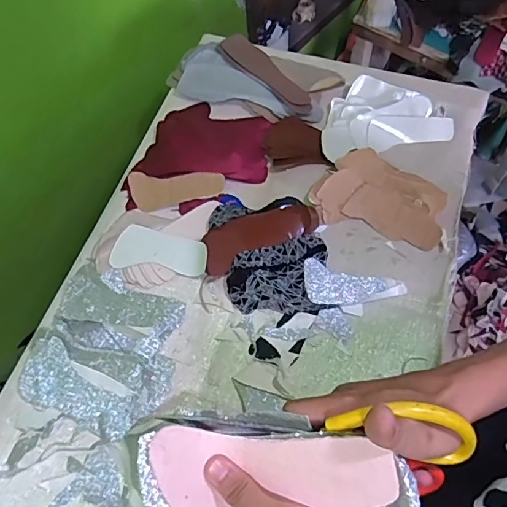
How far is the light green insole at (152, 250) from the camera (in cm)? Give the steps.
Edges: (113, 245), (207, 256)
Physical size ≈ 15.3 cm
Size in the image = sqrt((207 - 113)^2 + (256 - 245)^2) = 95 px
Focal length ≈ 480 px
Distance = focal length * physical size / size in the image = 480 * 15.3 / 95 = 77.3 cm
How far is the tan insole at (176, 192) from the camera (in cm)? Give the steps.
Edges: (127, 185), (224, 186)
Physical size ≈ 17.3 cm
Size in the image = sqrt((224 - 127)^2 + (186 - 185)^2) = 97 px
Distance = focal length * physical size / size in the image = 480 * 17.3 / 97 = 85.6 cm
